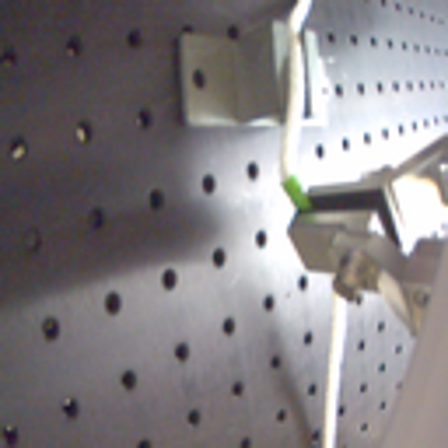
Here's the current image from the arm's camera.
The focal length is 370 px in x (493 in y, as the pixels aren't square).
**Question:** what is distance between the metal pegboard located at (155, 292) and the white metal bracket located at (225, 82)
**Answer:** The vector from the metal pegboard located at (155, 292) to the white metal bracket located at (225, 82) has a length of 0.073 m.

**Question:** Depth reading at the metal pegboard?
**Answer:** Measured from the camera, the metal pegboard is 0.144 m away.

